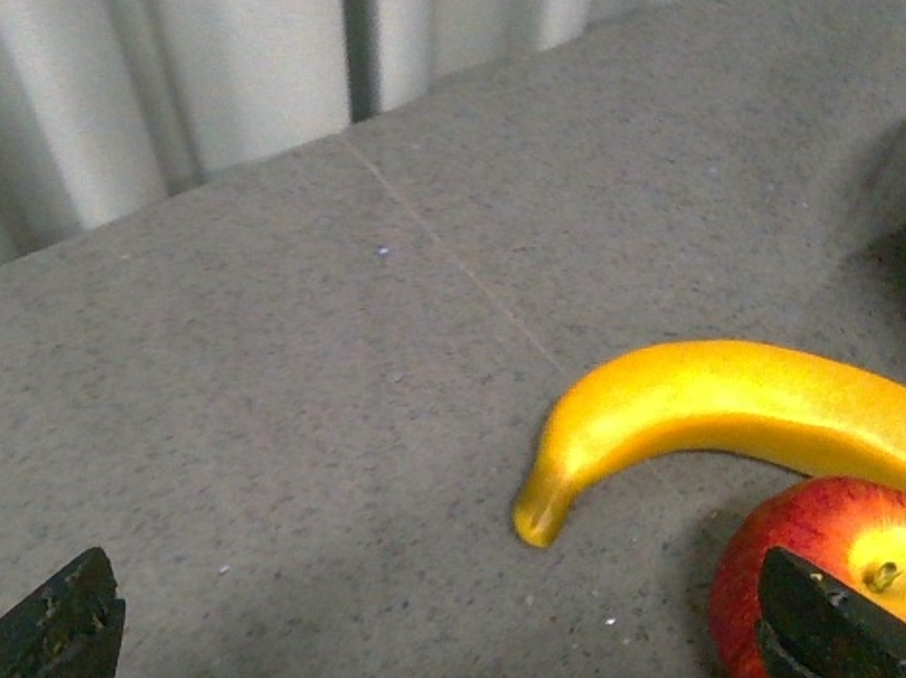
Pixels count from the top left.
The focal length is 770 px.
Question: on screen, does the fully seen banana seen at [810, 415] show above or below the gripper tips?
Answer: above

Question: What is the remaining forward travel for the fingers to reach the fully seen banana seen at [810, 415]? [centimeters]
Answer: 14.8

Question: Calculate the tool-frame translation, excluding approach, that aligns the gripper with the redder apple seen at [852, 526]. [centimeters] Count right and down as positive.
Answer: (12.6, 6.4)

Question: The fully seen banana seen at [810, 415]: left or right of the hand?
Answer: right

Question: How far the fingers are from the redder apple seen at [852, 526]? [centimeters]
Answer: 16.5

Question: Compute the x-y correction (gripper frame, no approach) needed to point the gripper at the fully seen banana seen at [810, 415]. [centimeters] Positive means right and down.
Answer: (14.9, 6.7)

